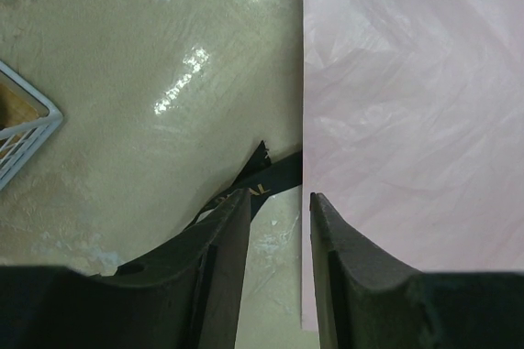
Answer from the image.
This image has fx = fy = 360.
How far in front of the end effector tip, along its axis, is the pink paper at column 445, row 22 (centimeters)? Just the number. 10.5
How should I move, left or right, to get my gripper in line with the pink paper at column 445, row 22? right
